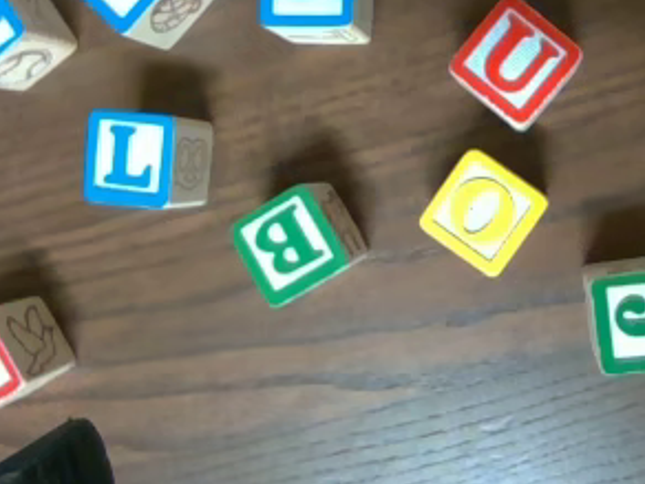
Does the camera see point (500, 213) from a shorter distance than point (354, 334)? True or false?
true
How far off is point (378, 197) from whoever took this picture, in centimetres?
25.4
Give the depth of point (643, 303) relative to the camera. Answer in centimetres.
20.4
